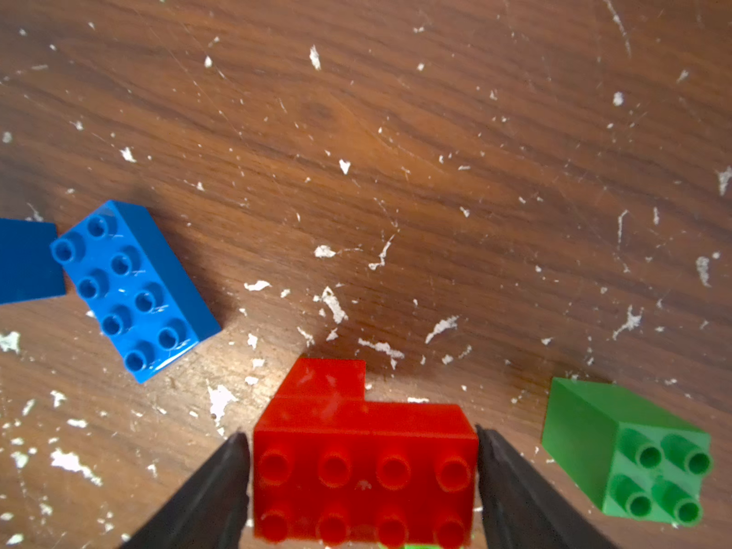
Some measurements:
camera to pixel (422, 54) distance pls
around 13 centimeters

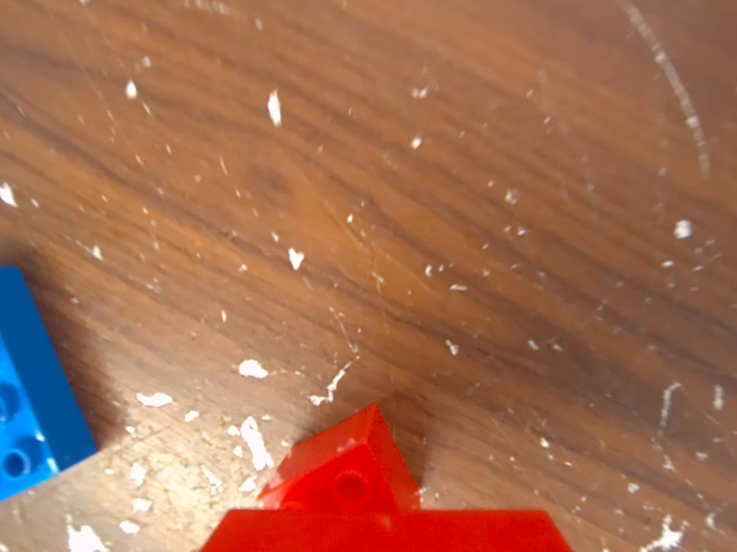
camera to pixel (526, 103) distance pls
around 15 centimeters

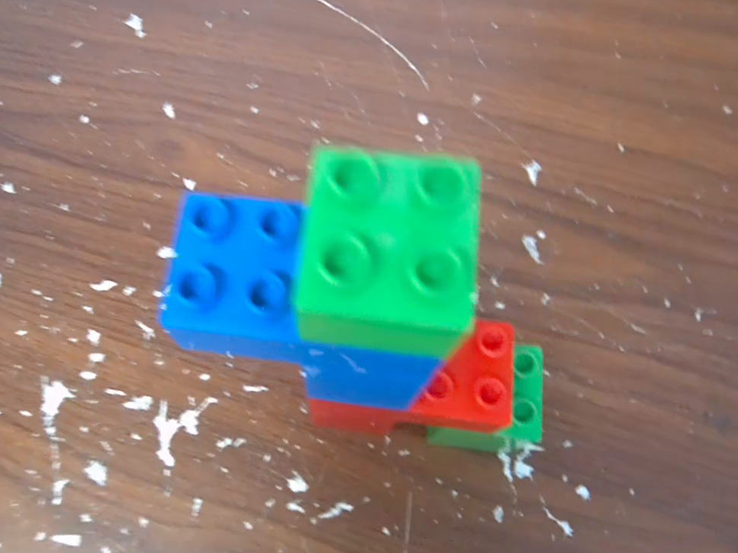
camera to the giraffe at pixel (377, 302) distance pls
around 10 centimeters

